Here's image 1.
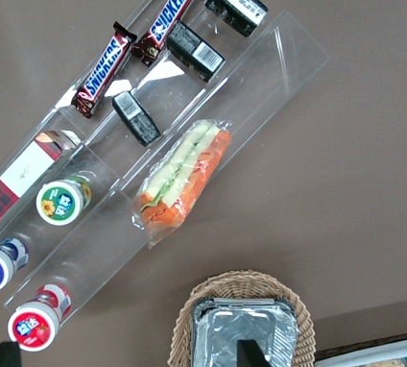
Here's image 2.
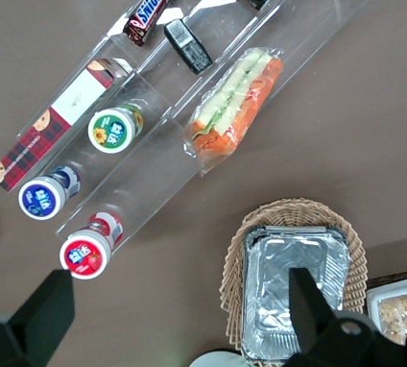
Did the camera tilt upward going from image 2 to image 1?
yes
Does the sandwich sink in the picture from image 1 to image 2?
no
